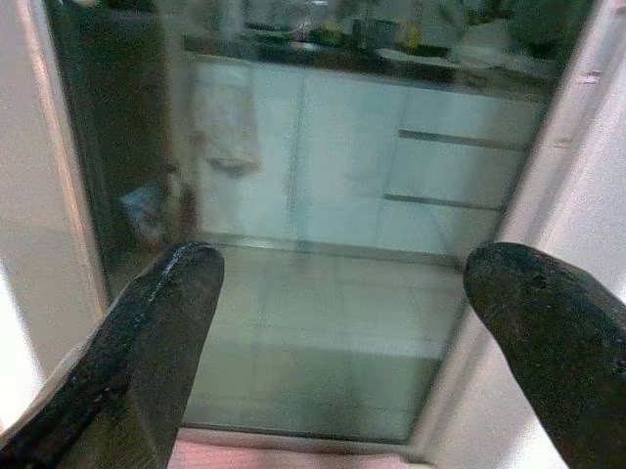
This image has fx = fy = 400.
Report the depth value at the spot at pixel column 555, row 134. 46.4 cm.
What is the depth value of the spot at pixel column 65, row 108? 45.4 cm.
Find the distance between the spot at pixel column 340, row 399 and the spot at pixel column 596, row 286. 85.0 cm.
